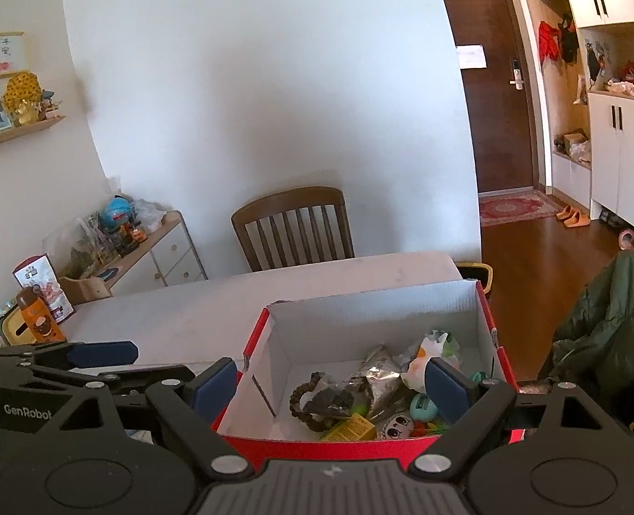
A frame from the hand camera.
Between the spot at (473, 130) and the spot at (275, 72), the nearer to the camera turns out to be the spot at (275, 72).
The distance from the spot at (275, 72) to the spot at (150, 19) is 0.7 m.
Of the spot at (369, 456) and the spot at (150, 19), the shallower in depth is the spot at (369, 456).
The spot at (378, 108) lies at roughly 1.2 m from the camera.
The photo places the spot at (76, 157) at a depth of 1.3 m.
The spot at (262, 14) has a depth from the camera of 1.1 m.
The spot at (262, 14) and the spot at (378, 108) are 0.6 m apart.
